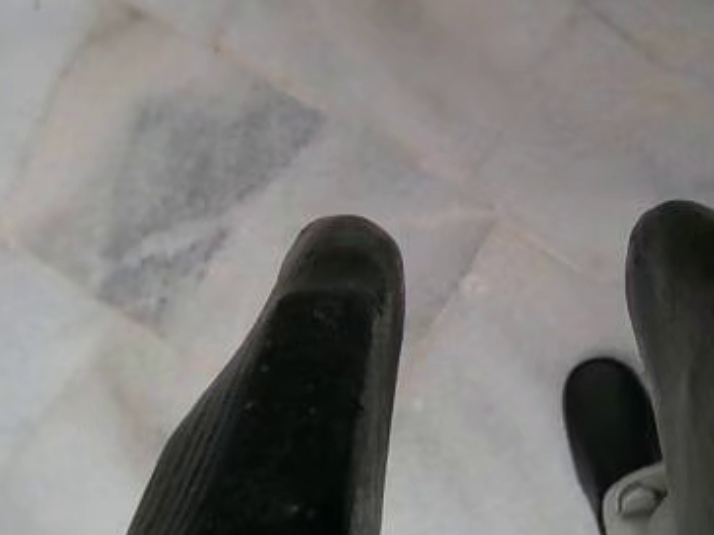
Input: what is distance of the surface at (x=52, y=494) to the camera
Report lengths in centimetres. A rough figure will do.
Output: I'd estimate 77 centimetres.
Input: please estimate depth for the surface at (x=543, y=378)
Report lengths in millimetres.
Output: About 648 millimetres.
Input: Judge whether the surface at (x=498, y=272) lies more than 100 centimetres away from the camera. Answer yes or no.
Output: no
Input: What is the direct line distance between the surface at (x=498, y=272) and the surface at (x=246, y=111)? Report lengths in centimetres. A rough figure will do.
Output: Somewhere around 27 centimetres.
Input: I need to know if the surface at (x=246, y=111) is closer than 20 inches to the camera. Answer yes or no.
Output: no
